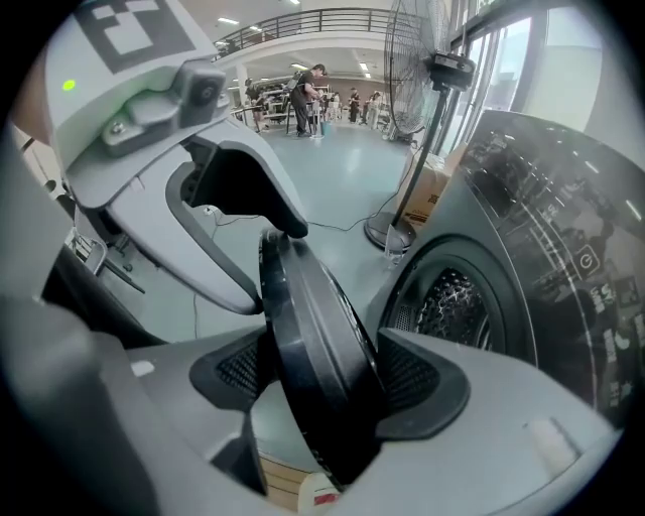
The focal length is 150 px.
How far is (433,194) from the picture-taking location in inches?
35.43

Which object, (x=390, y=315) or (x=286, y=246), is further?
(x=390, y=315)

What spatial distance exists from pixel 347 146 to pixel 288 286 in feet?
9.786

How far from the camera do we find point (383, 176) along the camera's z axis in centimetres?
166.3

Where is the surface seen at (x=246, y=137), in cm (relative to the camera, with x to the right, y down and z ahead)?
(-5.6, -8.3, 8.5)

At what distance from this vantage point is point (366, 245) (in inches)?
40.18

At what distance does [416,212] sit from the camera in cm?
105.7

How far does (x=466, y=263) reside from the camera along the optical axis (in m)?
0.176

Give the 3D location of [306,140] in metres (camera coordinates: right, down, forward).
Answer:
(-0.354, -2.250, 2.577)

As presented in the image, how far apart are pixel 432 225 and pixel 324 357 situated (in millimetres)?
356

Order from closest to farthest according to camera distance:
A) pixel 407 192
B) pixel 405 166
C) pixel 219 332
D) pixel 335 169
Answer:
pixel 219 332
pixel 407 192
pixel 405 166
pixel 335 169

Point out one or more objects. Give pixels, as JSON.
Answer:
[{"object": "round black washer door", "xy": [302, 303]}]

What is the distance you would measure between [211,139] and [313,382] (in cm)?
15.4

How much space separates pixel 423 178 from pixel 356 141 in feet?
7.980

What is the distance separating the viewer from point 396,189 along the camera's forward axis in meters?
1.477

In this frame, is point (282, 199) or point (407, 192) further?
point (407, 192)

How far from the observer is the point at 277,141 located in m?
2.573

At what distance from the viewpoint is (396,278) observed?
0.456m
